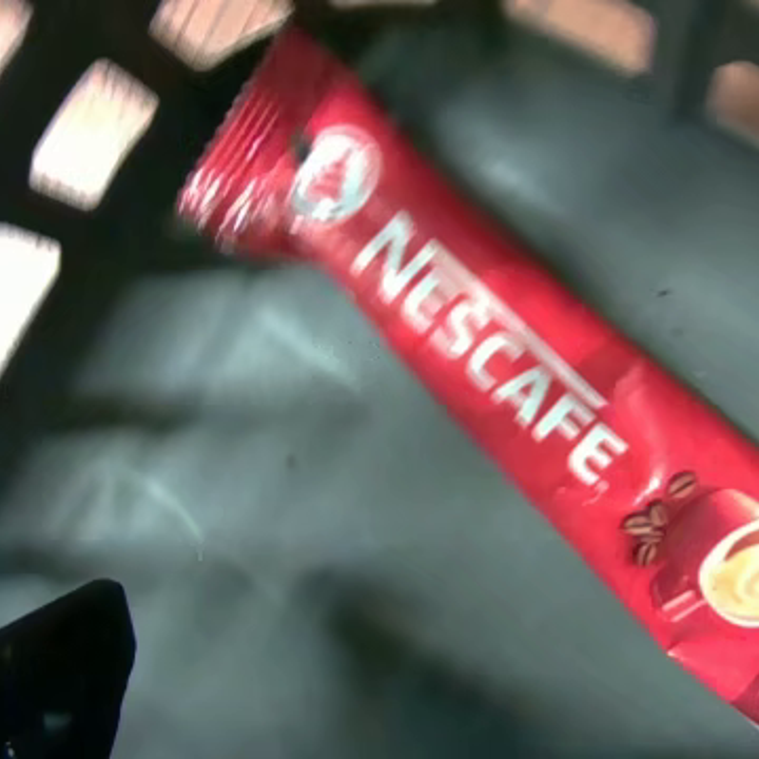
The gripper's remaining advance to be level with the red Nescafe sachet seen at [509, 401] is 2 centimeters.
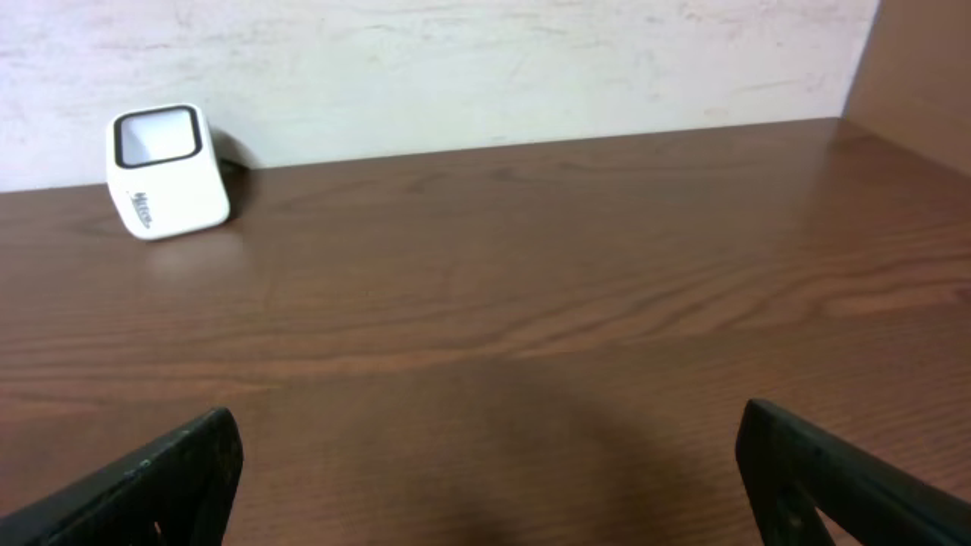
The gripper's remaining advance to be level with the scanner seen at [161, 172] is 35 centimeters.
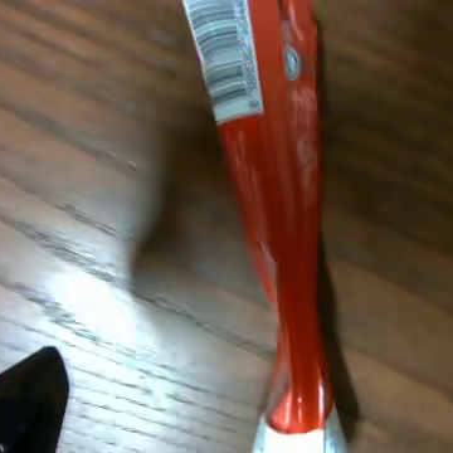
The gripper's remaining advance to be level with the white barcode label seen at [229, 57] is 4 centimeters.
